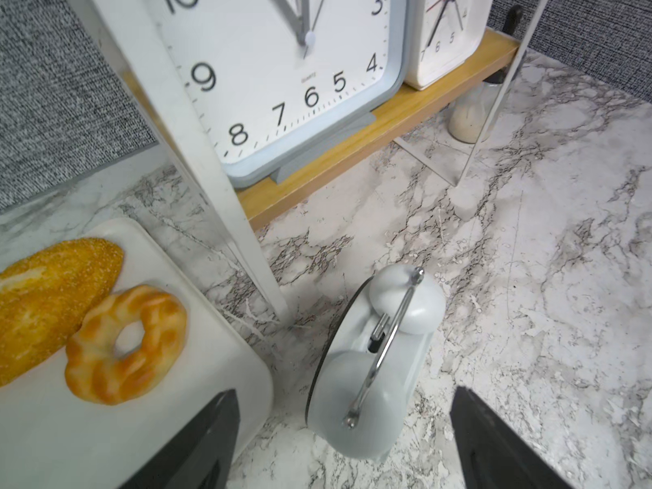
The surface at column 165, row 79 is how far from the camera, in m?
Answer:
approximately 0.087 m
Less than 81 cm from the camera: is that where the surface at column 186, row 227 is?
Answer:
yes
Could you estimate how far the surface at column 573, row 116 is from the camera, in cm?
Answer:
approximately 41.3 cm
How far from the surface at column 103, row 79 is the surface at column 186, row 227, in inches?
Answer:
approximately 9.7 in
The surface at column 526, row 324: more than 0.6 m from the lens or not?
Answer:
no
